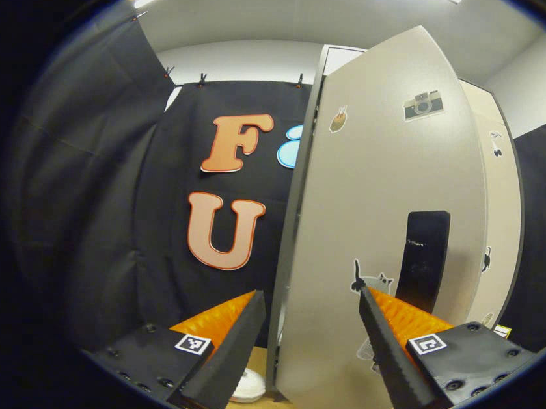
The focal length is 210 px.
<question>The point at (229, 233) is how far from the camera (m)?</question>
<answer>0.767 metres</answer>
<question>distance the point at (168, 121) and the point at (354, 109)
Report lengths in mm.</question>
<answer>891 millimetres</answer>
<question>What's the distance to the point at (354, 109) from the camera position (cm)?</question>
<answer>26.7 centimetres</answer>
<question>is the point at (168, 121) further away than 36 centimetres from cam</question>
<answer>Yes</answer>
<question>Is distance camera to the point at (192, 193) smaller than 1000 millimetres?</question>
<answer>Yes</answer>
